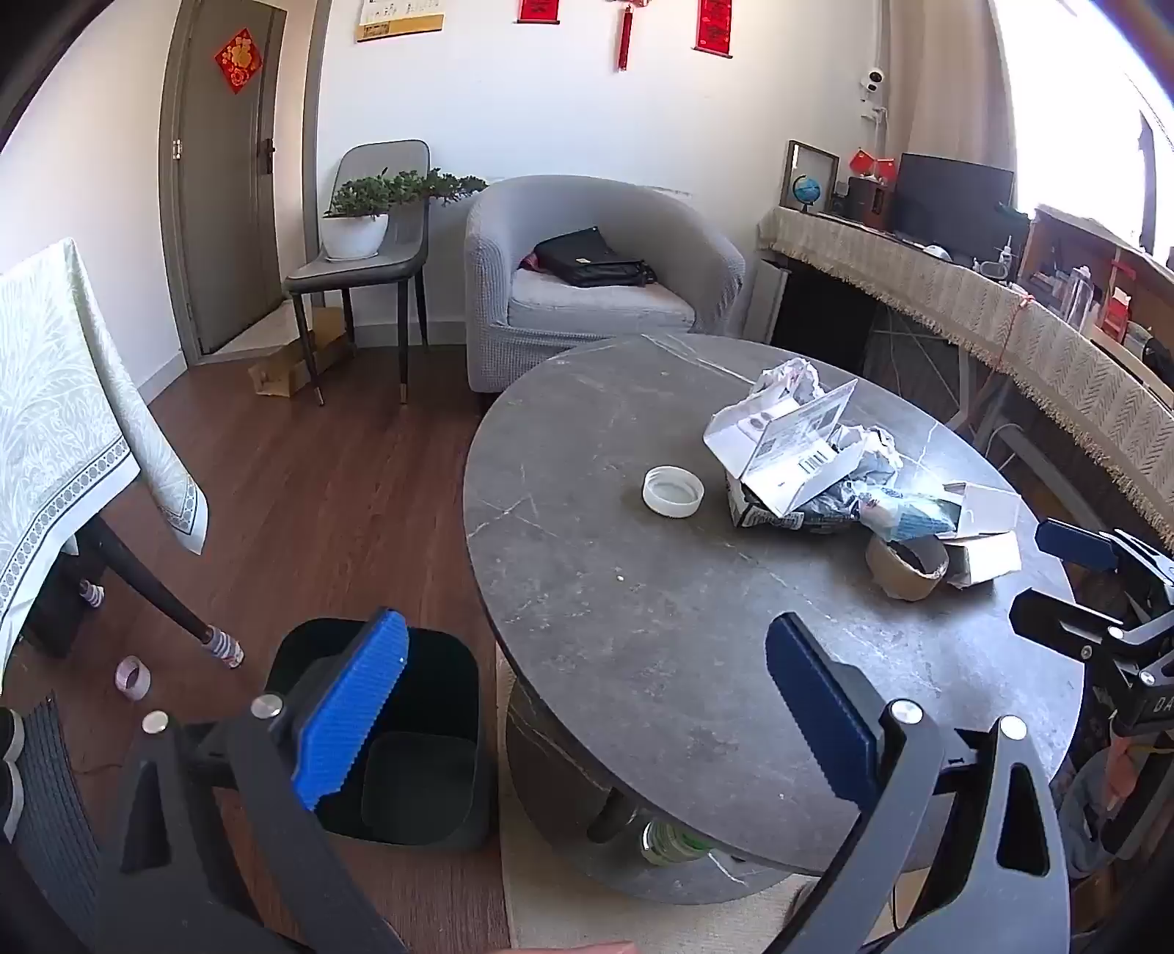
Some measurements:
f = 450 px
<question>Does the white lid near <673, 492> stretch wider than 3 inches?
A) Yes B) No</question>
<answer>B) No</answer>
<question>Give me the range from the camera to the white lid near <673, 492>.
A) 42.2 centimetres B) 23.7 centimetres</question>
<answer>B) 23.7 centimetres</answer>
